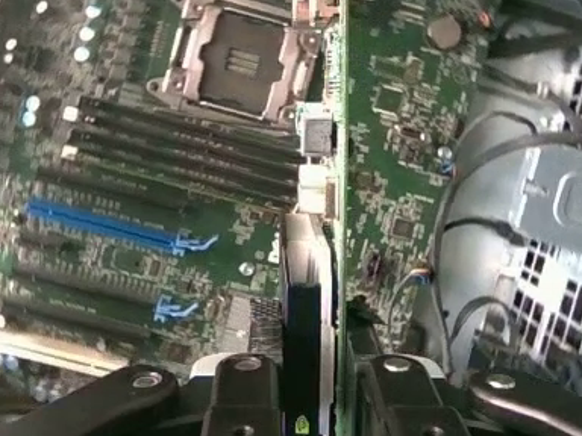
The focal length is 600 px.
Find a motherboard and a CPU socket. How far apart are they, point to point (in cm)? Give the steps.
Motherboard: at (149, 80), depth ≈ 35.9 cm
CPU socket: at (243, 62), depth ≈ 36.0 cm
Gap across the image ≈ 5.7 cm
Depth gap = 36.0 - 35.9 = 0.1 cm
Distance = √(gap across the image² + depth gap²) = √(5.7² + 0.1²) = 5.7 cm
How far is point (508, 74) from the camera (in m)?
0.382
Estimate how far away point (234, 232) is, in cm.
36.4
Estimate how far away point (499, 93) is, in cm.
38.3
